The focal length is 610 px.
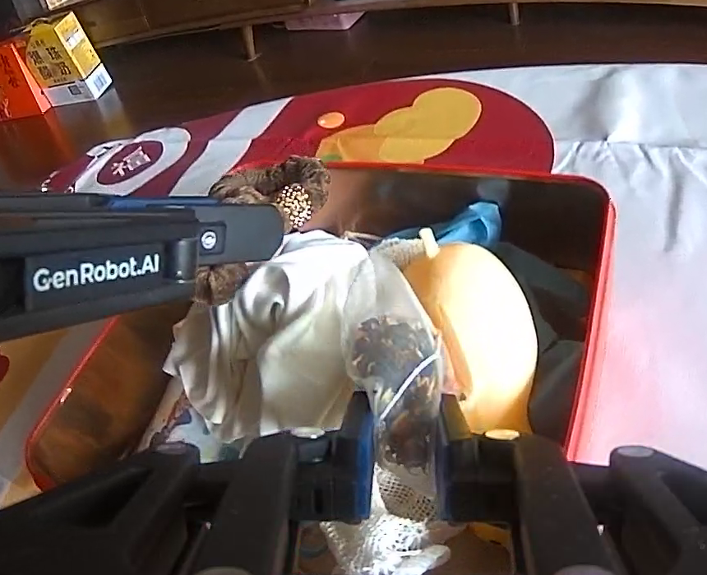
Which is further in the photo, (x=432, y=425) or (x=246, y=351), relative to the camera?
(x=246, y=351)

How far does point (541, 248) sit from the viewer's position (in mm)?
258

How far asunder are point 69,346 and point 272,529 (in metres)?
0.31

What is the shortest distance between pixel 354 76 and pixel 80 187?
1207 mm

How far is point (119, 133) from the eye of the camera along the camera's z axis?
5.583 ft

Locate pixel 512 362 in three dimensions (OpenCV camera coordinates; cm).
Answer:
(4.8, 2.3, 18.0)

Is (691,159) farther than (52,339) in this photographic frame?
No

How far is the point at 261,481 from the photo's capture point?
8.2 centimetres

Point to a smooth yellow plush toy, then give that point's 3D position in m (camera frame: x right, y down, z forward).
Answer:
[485,311], at (0.040, 0.007, 0.183)

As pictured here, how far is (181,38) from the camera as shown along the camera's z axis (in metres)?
2.12

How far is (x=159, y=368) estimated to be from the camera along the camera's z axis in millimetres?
263

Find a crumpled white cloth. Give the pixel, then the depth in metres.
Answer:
(270, 328), 0.196 metres

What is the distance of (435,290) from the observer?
188mm

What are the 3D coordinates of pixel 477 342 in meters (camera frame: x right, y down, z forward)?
(0.037, 0.017, 0.181)

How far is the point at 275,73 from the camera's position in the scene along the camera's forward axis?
66.23 inches

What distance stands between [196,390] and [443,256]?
4.03 inches

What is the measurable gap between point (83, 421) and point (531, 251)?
0.20 meters

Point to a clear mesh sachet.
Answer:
(390, 340)

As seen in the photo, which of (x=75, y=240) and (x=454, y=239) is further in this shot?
(x=454, y=239)

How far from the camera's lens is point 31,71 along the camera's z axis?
192.8 centimetres
